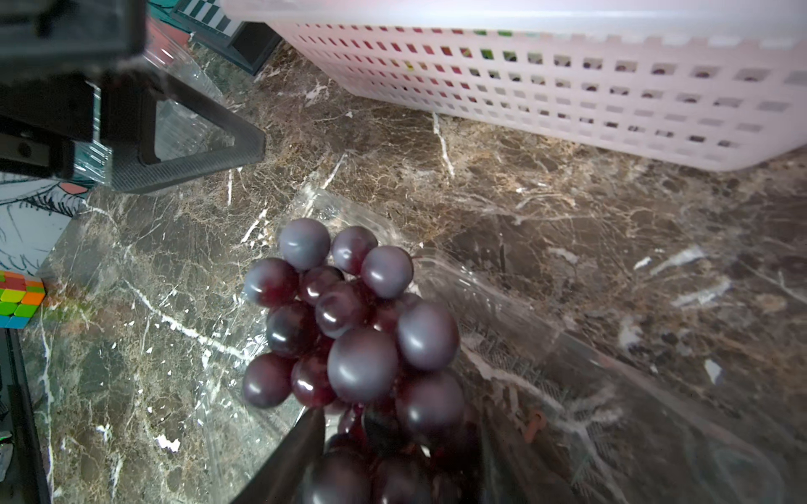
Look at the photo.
Input: How should I move — left/right, up/down — so the gripper aims at the white basket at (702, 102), in m? Return JSON. Positive means left and up.
Output: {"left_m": -0.111, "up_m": 0.090}
Input: Is the gripper more to the left than the container at (628, 442) is? Return JSON.
Output: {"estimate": true}
Input: How much more must the gripper move forward for its fingers to be level with the white basket, in m? Return JSON.
Output: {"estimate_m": 0.056}
Input: In the gripper frame, how far must I translate up or down so I'm aligned with the container at (628, 442), in m? Return JSON. Count up as positive.
Output: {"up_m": -0.038}
Input: Tell me the along-axis distance from the gripper's tips to the container at (628, 442). I need it in m. Return JSON.
Output: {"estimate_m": 0.018}
